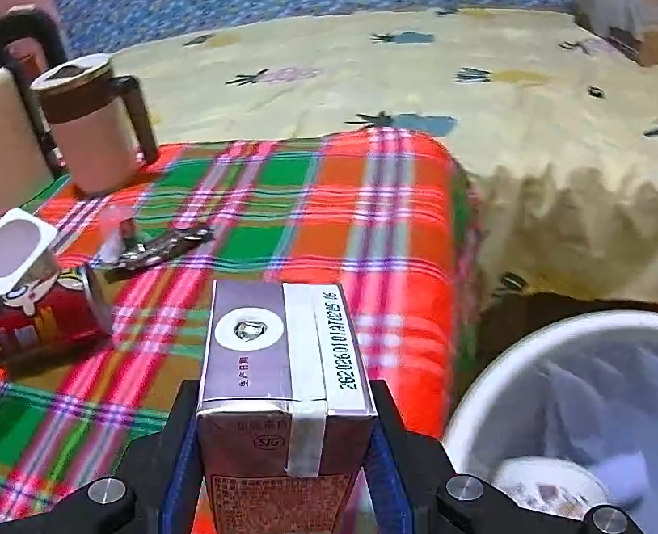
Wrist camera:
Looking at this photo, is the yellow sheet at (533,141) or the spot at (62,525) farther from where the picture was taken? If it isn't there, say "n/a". The yellow sheet at (533,141)
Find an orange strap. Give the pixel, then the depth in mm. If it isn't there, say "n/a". n/a
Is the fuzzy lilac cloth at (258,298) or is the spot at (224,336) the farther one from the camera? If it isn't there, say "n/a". n/a
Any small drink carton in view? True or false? True
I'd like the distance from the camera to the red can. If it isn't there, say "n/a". 270 mm
